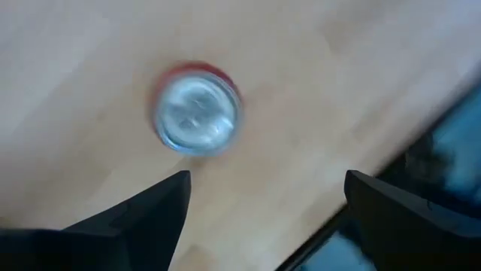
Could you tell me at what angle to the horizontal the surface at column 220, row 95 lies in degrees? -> approx. 1°
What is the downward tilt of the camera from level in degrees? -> approx. 67°
